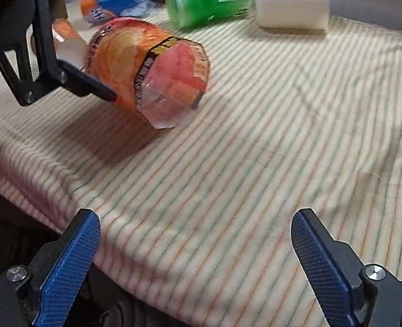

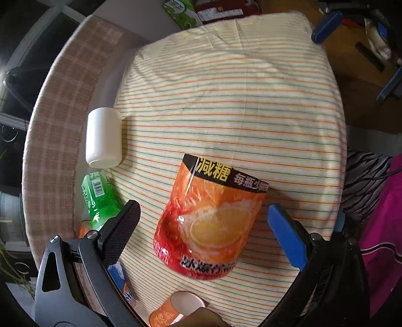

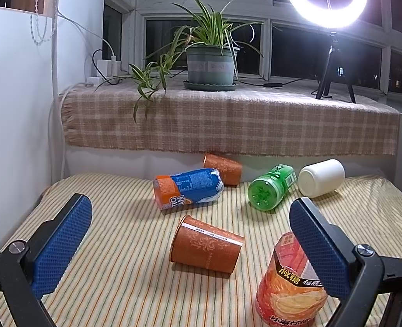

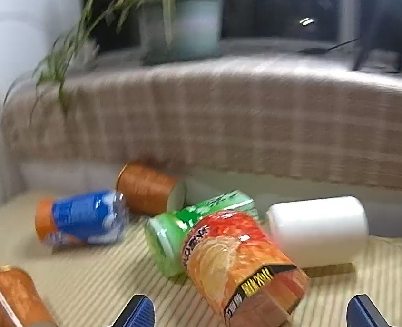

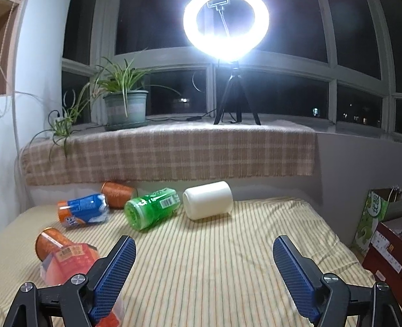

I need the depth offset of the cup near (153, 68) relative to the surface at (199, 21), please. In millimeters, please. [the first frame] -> about -174 mm
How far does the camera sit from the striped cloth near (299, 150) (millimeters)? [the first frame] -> about 224 mm
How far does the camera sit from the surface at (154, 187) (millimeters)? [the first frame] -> about 221 mm
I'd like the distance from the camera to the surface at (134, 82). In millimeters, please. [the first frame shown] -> about 215 mm
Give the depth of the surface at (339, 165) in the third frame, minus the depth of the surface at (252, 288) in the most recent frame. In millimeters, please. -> 236 mm
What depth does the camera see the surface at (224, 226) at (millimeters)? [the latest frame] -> about 399 mm
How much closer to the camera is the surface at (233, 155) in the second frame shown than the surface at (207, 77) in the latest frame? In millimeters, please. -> 958 mm
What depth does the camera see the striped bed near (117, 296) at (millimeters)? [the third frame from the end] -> about 250 mm
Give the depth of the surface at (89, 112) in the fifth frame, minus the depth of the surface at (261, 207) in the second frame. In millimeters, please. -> 939 mm
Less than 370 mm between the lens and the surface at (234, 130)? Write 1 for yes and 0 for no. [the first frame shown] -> 1
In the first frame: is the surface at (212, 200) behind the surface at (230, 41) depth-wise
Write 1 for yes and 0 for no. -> 0
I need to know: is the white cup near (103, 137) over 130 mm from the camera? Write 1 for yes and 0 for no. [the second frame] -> 1
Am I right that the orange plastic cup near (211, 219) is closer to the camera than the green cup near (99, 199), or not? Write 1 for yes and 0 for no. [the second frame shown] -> 1
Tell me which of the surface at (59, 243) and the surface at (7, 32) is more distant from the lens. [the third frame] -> the surface at (7, 32)
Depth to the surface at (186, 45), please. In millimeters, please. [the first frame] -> about 222 mm
